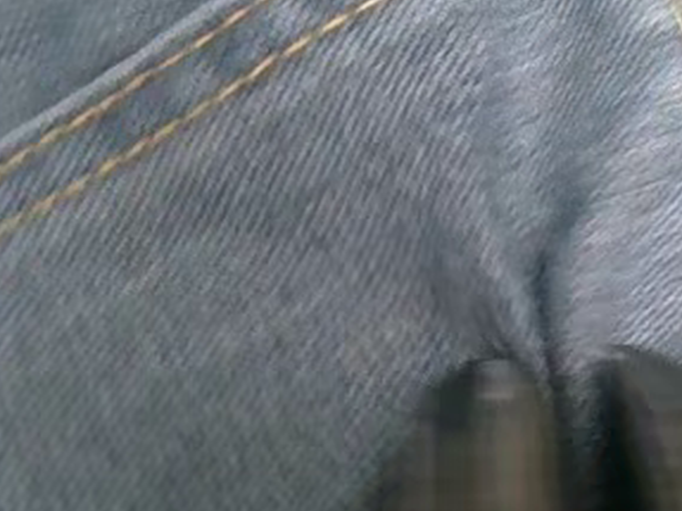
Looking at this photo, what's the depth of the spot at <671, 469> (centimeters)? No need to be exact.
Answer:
7 cm.
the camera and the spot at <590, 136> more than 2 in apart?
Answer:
yes
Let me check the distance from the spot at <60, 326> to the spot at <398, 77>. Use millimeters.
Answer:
About 43 mm.
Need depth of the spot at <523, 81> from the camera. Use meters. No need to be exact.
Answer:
About 0.10 m.
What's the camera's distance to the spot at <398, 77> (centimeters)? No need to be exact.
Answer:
10 cm or so.
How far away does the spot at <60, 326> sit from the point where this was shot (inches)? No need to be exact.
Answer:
I'd say 4 in.
